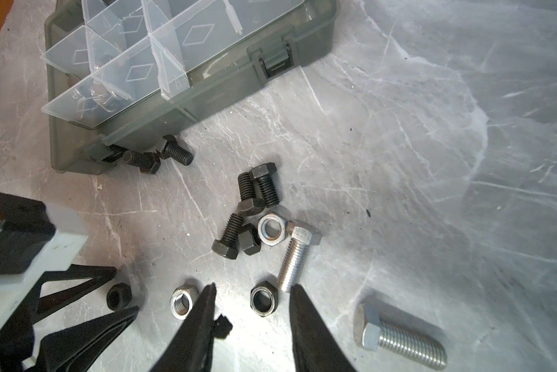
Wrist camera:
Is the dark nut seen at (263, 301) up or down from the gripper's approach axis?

down

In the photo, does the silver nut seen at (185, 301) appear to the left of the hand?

yes

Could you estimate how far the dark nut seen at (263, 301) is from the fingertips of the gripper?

10.1 cm

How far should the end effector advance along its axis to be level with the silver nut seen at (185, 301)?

6.7 cm

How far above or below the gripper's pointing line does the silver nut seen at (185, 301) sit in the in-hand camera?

down by 10.2 cm

